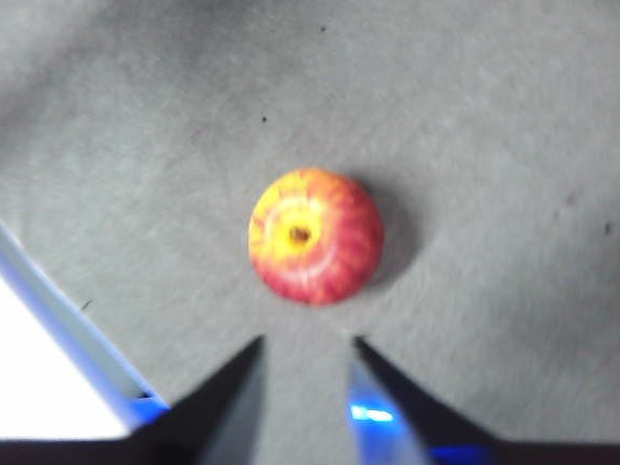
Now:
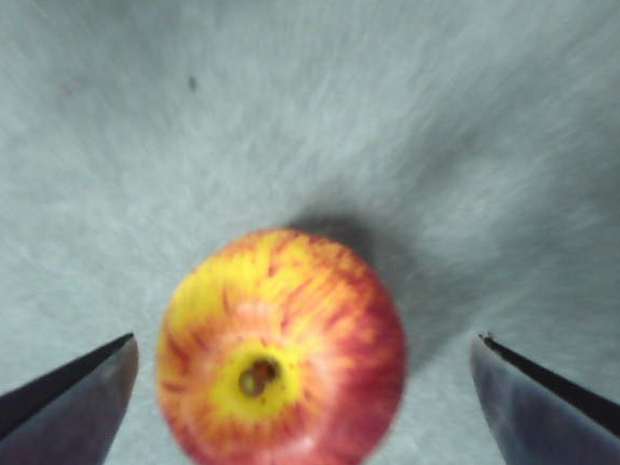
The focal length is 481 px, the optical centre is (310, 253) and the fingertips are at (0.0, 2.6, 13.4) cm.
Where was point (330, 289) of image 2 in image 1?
[330, 181]
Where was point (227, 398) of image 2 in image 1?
[284, 244]
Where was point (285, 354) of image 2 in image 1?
[311, 215]
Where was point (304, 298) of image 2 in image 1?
[317, 185]
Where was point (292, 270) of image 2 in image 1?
[312, 175]
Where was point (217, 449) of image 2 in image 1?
[279, 270]
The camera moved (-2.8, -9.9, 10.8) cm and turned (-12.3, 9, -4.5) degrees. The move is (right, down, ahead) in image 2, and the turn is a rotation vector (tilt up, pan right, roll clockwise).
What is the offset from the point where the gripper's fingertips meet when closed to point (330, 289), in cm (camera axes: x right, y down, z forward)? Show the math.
Match in image 1: (330, 181)
Lens distortion: small
Without the rotation = (330, 181) rotated by (12.3, -9, 4.5) degrees = (263, 68)
Shift in y = 68 - 289 = -221 px
Pixels from centre = 68 - 253 = -185 px
Depth = (focal length * move down - pixels from centre * move ahead) / shift = (481 * (-9.9) - (-185) * 10.8) / (-221) = (-4761.9 - (-1998)) / (-221) = -2763.9 / (-221) = 12.5 cm
Right of the camera = (x - centre x) * depth / focal length = (330 - 310) * 12.5 / 481 = 0.5 cm
Down from the camera = (y - centre y) * depth / focal length = (289 - 253) * 12.5 / 481 = 0.9 cm
Offset = (right, down, depth) - fingertips = (0.5, 0.9, 12.5) - (0.0, 2.6, 13.4) = (0.5, -1.7, -0.9) cm
Would the fingertips close on that exact spot? no
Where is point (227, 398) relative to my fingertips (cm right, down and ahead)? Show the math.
Match in image 1: (284, 244)
Lens distortion: small
Without the rotation = (284, 244) rotated by (12.3, -9, 4.5) degrees = (210, 132)
Shift in y = 132 - 398 = -266 px
Pixels from centre = 132 - 253 = -121 px
Depth = (focal length * move down - pixels from centre * move ahead) / shift = (481 * (-9.9) - (-121) * 10.8) / (-266) = (-4761.9 - (-1306.8)) / (-266) = -3455.1 / (-266) = 13.0 cm
Right of the camera = (x - centre x) * depth / focal length = (227 - 310) * 13.0 / 481 = -2.2 cm
Down from the camera = (y - centre y) * depth / focal length = (398 - 253) * 13.0 / 481 = 3.9 cm
Offset = (right, down, depth) - fingertips = (-2.2, 3.9, 13.0) - (0.0, 2.6, 13.4) = (-2.2, 1.3, -0.4) cm
Would the fingertips close on that exact spot? maybe
